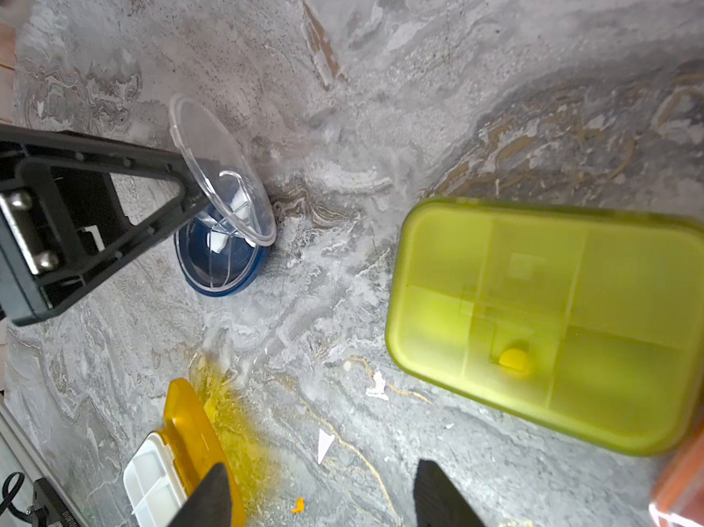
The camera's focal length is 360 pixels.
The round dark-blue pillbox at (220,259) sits 0.156 metres from the gripper's fingertips.
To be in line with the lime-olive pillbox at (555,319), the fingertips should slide 0.075 metres right.
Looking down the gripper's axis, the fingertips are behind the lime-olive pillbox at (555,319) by 0.038 metres.
